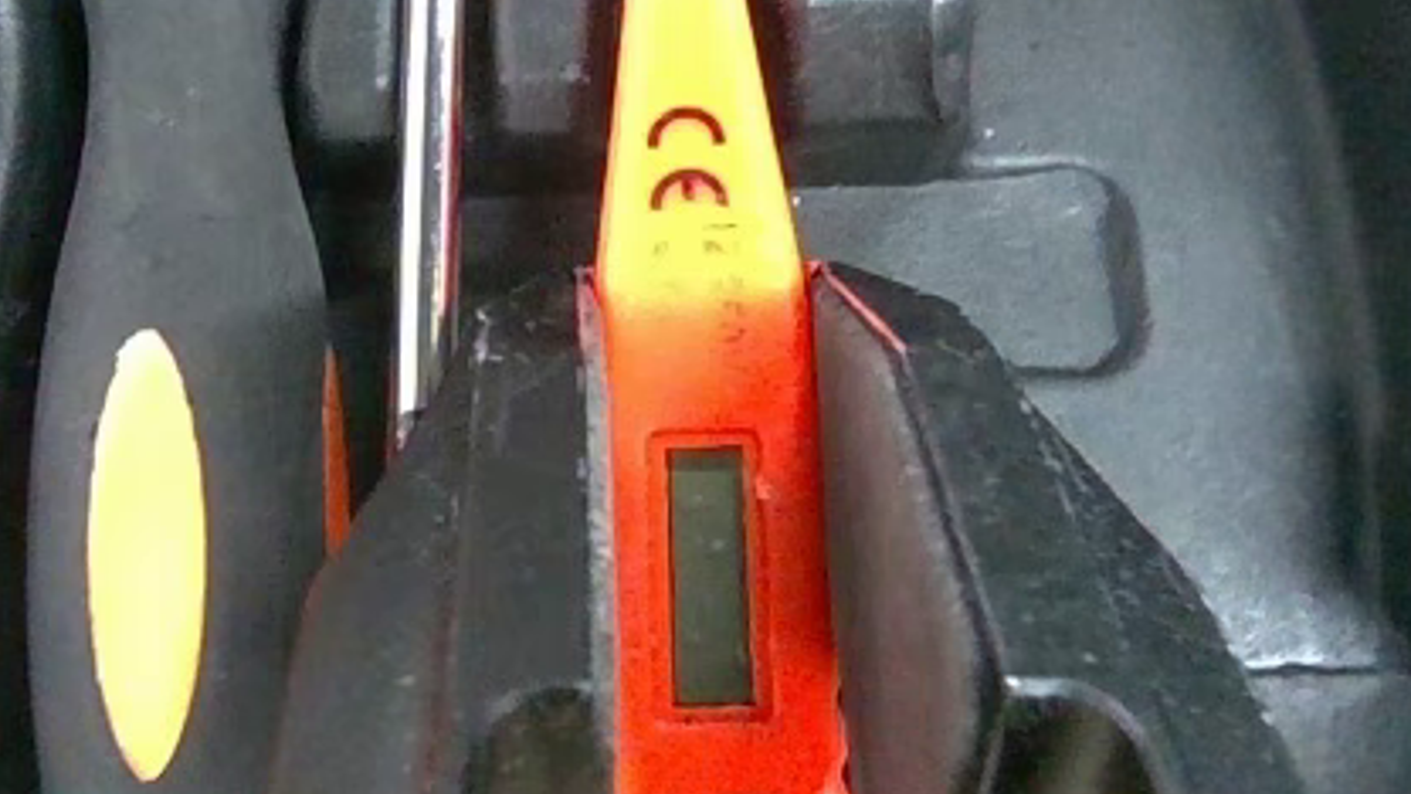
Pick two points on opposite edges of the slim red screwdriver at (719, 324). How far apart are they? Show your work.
Real span ≈ 1.5 cm
Endpoints: (598, 327), (809, 322)
Span in pixels = √((809 - 598)² + (327 - 322)²) = 211 px
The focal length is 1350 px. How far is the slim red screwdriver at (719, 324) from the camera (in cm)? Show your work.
Depth = focal length × real span / span in pixels = 1350 × 1.5 / 211 = 9.6 cm
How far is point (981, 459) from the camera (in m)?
0.072
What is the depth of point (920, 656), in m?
0.067
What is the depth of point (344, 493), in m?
0.108
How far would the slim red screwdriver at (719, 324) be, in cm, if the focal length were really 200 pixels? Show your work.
Depth = focal length × real span / span in pixels = 200 × 1.5 / 211 = 1.4 cm
